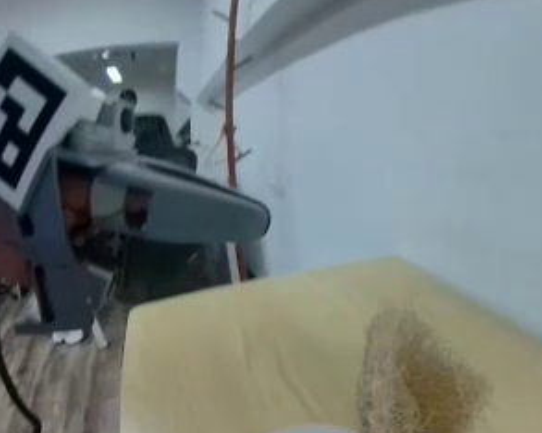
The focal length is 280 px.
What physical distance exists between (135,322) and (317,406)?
0.345 m

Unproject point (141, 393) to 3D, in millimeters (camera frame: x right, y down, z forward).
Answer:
(-172, 192, 309)

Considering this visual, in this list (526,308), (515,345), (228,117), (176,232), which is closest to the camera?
(176,232)

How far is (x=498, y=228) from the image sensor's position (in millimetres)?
375

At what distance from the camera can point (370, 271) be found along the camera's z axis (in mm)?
567

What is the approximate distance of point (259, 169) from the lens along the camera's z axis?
5.708 feet

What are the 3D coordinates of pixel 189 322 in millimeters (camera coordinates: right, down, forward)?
(-137, 159, 449)

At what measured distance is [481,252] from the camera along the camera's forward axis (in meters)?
0.407

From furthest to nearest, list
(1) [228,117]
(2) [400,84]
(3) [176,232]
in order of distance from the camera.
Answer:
(1) [228,117] → (2) [400,84] → (3) [176,232]

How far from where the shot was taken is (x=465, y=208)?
1.467ft

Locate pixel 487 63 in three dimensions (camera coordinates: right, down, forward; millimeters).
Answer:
(335, -301, 390)

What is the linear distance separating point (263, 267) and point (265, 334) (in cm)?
158.7

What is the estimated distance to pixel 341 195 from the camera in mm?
898

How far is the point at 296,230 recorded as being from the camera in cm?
129.9

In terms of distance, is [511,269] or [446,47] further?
[446,47]

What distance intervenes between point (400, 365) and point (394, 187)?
629mm

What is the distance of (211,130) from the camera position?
2786 millimetres

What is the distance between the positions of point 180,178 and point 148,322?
1.192 feet

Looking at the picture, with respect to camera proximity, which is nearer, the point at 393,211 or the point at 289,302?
the point at 289,302

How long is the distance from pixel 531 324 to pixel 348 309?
32.4cm

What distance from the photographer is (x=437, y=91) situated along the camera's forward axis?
506 millimetres

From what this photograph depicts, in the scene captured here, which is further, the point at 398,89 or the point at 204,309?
the point at 398,89

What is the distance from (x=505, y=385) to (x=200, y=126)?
3431 millimetres
